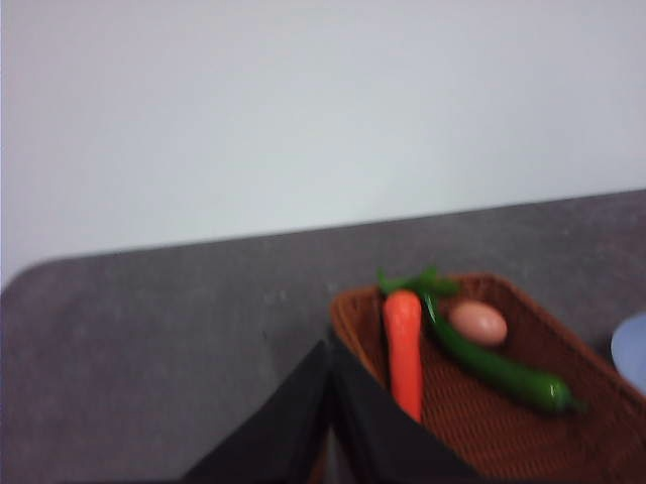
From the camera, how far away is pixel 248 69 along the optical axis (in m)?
0.65

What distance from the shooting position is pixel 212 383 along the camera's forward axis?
17.90 inches

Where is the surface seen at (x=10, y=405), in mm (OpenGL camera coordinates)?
(-303, -155, -434)

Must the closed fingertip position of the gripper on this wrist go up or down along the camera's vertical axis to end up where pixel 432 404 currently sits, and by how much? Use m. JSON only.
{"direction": "down", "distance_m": 0.113}

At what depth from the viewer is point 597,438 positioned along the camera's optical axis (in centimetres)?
35.0

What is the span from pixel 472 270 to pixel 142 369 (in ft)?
1.42

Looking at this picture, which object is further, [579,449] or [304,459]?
[579,449]

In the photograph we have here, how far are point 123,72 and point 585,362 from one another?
2.080ft

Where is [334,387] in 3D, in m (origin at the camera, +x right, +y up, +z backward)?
(0.001, -0.035, -0.109)

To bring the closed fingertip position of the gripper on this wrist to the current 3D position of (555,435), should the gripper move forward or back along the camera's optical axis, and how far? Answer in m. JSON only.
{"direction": "forward", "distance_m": 0.246}

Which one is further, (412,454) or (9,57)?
(9,57)

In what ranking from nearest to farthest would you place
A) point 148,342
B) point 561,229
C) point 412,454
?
point 412,454, point 148,342, point 561,229

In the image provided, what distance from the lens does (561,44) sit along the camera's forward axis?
2.426ft

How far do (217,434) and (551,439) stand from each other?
0.28 m

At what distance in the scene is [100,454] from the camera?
38.3 cm

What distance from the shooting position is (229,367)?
0.47m

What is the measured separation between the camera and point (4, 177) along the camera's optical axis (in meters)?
0.64

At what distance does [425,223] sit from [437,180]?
7.7cm

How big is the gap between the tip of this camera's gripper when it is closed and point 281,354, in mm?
381

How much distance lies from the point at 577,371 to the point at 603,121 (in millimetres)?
611

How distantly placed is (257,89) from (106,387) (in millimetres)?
438

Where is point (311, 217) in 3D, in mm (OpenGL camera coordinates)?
(-33, 43, -772)

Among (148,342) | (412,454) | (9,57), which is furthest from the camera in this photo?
(9,57)

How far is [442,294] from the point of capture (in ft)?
1.57

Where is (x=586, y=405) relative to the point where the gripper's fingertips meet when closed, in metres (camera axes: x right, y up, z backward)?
(0.200, -0.099, -0.239)

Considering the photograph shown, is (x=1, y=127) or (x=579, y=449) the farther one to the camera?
(x=1, y=127)

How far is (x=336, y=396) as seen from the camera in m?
0.11
